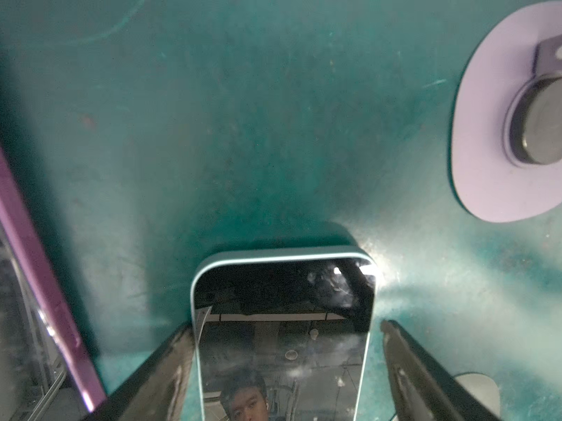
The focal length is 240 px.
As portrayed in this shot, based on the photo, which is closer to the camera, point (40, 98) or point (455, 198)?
point (40, 98)

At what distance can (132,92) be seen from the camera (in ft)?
0.242

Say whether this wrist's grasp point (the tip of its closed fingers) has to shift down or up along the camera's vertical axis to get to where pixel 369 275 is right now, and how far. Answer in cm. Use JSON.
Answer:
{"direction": "up", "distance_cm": 2.3}

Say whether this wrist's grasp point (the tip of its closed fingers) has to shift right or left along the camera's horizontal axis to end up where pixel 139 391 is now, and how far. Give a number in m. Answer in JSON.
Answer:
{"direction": "left", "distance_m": 0.038}

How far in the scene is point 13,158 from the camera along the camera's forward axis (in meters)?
0.074

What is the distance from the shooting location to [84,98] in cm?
7.2

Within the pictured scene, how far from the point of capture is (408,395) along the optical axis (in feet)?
0.264

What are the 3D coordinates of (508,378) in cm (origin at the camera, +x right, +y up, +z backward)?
(14.3, -9.9, -14.8)

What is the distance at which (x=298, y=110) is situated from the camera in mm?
83

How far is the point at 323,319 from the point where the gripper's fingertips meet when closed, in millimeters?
17

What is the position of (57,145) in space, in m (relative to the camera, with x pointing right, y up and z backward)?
(-0.070, 0.019, -0.075)

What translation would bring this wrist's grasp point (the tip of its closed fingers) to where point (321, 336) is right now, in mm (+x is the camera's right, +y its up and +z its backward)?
(16, -2, -5)

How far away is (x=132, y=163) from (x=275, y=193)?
0.049 metres

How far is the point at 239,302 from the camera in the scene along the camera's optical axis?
9.1 cm

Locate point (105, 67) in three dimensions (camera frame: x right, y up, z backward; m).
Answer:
(-0.053, 0.040, -0.071)

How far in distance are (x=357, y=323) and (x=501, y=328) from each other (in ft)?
0.333

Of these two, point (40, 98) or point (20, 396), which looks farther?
point (20, 396)

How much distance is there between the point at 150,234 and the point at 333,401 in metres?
0.108

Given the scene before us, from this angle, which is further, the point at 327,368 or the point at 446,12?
the point at 327,368

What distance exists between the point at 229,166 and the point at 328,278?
0.055 m

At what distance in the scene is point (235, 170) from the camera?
0.086m

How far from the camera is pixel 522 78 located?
9.1 centimetres

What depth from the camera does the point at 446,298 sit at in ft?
0.394

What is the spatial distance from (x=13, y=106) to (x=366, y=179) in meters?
0.117
